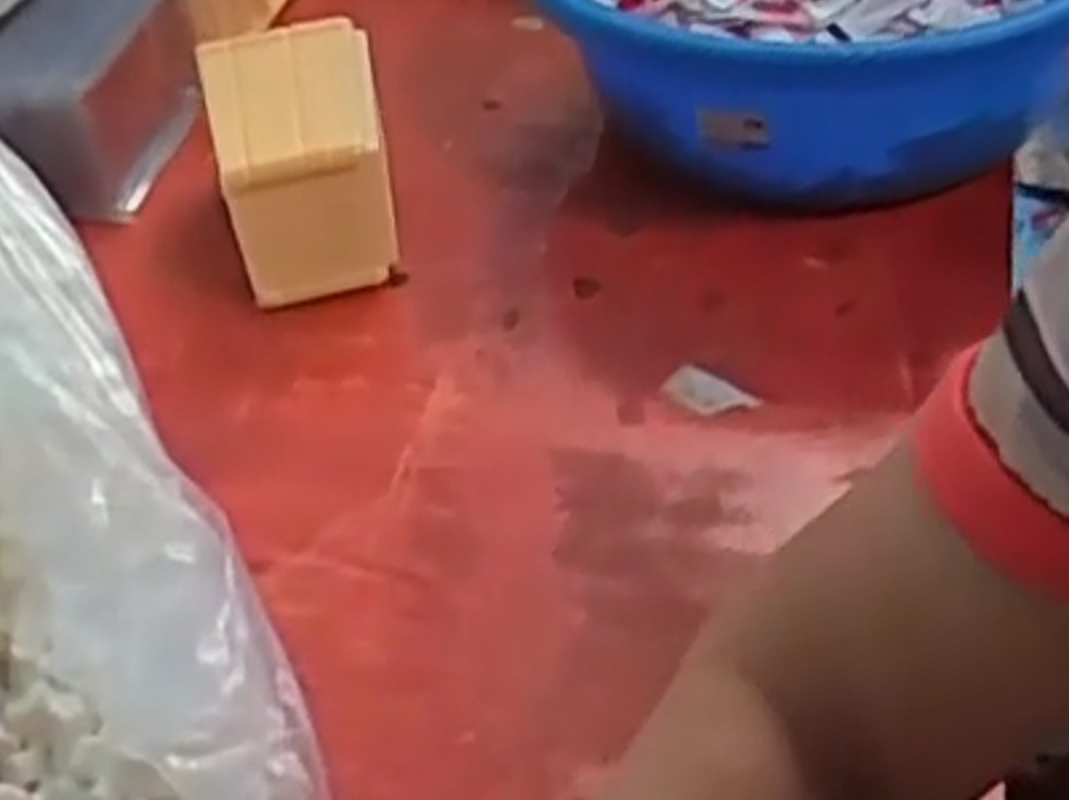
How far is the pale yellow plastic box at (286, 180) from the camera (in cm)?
77.5
